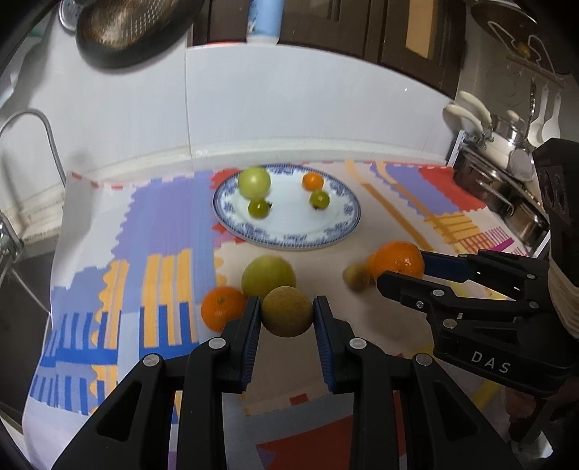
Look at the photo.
Question: Kindly provide the distance between the patterned mat near <159, 231> and the green apple near <268, 277>. [mm] Just the number.
Answer: 186

Question: Which of these is closer to the viewer: the surface at <189, 119> or the green apple near <268, 277>?
Answer: green apple near <268, 277>

Question: How far is the small yellow-brown fruit near <286, 312> from where the picture was taken (mm)? Just the number.
Answer: 107

Question: Which is closer: the small orange near <222, 308>, the patterned mat near <159, 231>?
Answer: small orange

